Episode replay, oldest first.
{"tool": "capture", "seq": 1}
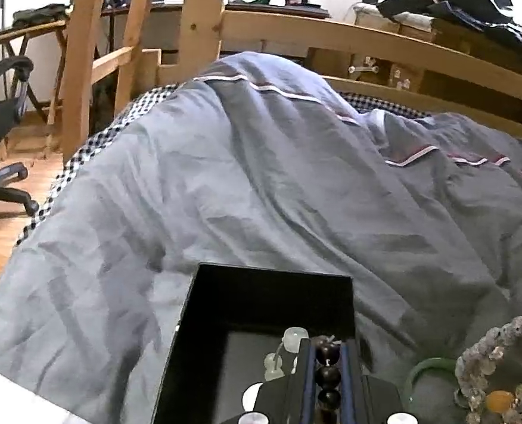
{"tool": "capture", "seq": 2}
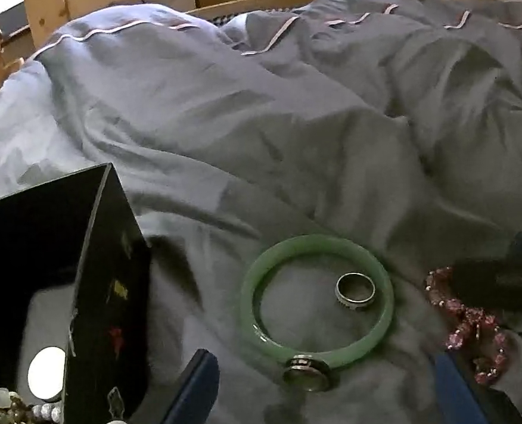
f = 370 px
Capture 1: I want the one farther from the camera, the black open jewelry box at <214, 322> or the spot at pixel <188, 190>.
spot at pixel <188, 190>
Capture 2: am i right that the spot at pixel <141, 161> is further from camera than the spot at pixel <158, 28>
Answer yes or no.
no
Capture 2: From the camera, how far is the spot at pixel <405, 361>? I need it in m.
0.139
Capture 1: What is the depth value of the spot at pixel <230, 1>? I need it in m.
1.532
